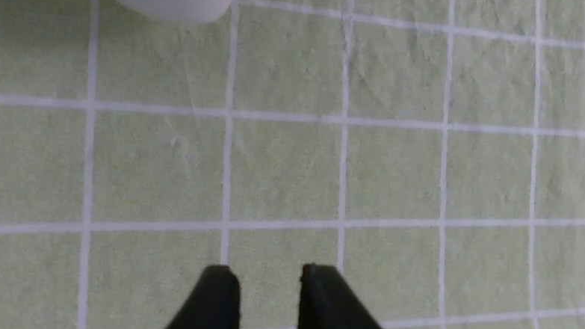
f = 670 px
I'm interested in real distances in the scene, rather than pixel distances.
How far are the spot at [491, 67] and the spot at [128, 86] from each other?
approx. 15.7 centimetres
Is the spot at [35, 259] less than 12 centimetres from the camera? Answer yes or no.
no
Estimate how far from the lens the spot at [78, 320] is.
approx. 21.5 centimetres
